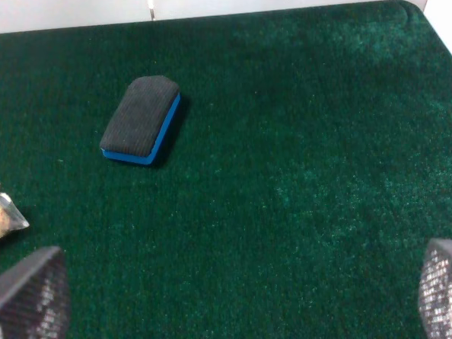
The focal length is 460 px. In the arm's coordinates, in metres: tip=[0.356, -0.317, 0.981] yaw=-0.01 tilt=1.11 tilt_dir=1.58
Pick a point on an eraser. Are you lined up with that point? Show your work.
Eraser: at (140, 120)
Where the gripper would land, going straight down: below the picture
Gap right in the picture ≈ -0.105 m
Gap up in the picture ≈ 0.295 m
Picture right, in the arm's axes = (cos(yaw), sin(yaw)) = (cos(-0.01), sin(-0.01)) = (1.000, -0.010)
Picture up, in the arm's axes = (-sin(yaw), cos(yaw)) = (0.010, 1.000)
Move = gap right × picture right + gap up × picture up = -0.105 × (1.000, -0.010) + 0.295 × (0.010, 1.000) = (-0.102, 0.296) m
New position = tip + move = (0.356, -0.317) + (-0.102, 0.296) = (0.254, -0.021) m
Distance to move = √((-0.102)² + 0.296²) = 0.313 m
Lined up (within 0.02 m)? 0.313 ≥ 0.02, so no
